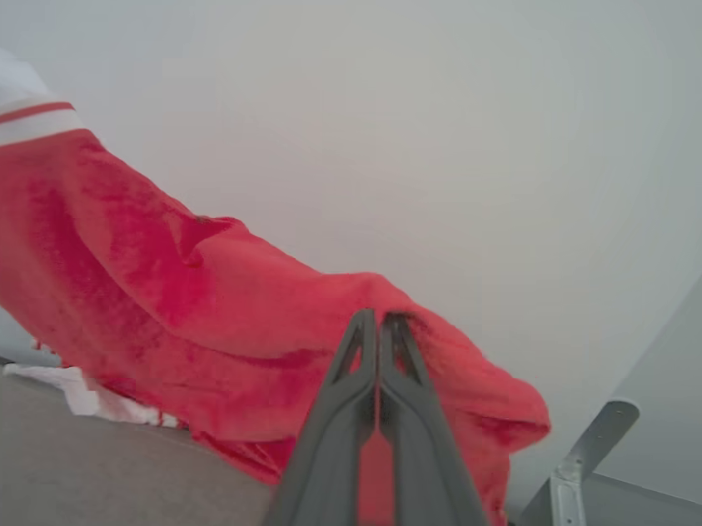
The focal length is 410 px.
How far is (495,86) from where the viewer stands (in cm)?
33.3

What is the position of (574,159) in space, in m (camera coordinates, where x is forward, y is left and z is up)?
(0.339, -0.193, 0.089)

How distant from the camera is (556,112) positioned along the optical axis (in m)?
0.334

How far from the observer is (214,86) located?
0.361m

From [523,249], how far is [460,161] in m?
0.093

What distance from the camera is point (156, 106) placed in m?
0.369

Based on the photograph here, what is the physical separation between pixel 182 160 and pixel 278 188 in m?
0.091

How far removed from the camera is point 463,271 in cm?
34.7

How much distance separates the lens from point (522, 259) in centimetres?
34.5

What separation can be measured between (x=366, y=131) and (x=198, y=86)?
156mm

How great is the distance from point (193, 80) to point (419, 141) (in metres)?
0.207

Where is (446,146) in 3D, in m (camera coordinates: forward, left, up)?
(0.341, -0.082, 0.098)

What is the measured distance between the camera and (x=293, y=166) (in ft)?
1.146

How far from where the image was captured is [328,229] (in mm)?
351

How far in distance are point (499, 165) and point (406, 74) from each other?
0.361 feet

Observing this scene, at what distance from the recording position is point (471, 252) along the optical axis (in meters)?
0.339

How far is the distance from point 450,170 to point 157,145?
257 millimetres

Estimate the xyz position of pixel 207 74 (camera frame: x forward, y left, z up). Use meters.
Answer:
(0.361, 0.126, 0.166)
